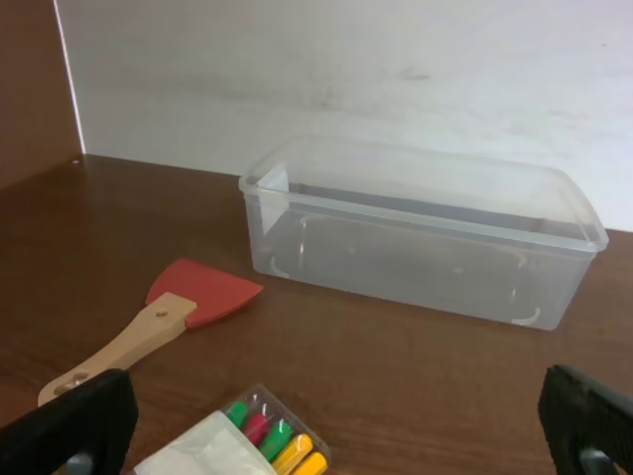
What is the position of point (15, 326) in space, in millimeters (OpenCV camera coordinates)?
(-248, 74, 365)

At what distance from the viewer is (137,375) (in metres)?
0.322

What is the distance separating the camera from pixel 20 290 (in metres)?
0.406

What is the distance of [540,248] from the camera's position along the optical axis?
1.055 ft

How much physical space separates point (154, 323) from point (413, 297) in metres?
0.226

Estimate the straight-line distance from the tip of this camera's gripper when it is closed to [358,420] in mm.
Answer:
219

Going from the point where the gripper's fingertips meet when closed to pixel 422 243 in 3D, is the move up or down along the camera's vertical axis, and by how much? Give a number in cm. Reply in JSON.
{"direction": "up", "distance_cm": 2.9}

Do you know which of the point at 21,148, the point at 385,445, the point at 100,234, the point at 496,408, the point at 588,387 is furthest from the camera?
the point at 21,148

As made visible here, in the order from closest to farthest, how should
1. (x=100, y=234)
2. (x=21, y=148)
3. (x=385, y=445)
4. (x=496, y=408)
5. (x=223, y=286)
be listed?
1. (x=385, y=445)
2. (x=496, y=408)
3. (x=223, y=286)
4. (x=100, y=234)
5. (x=21, y=148)

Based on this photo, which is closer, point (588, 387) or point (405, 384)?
point (588, 387)

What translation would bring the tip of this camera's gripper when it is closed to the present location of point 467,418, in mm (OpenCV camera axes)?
(102, 94, 199)

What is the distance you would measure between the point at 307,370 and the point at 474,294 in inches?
6.38

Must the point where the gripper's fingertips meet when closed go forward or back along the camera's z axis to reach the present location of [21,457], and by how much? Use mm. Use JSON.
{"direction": "back", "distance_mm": 30}

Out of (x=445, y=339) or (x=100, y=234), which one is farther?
(x=100, y=234)

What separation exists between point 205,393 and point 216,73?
0.470 meters

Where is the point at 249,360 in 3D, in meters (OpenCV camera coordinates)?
(-0.052, 0.097, 0.338)

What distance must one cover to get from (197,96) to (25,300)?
37.3cm

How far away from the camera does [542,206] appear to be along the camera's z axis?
580mm

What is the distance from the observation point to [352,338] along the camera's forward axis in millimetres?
364

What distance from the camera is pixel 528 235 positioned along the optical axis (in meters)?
0.328

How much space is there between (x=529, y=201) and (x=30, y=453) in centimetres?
62.3

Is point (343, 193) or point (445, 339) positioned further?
point (343, 193)

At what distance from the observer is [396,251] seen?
14.64 inches

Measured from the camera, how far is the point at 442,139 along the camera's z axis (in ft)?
1.890

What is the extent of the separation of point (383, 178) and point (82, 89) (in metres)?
0.492

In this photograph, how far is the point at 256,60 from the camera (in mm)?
597

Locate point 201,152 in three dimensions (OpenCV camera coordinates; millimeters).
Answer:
(-180, -133, 684)
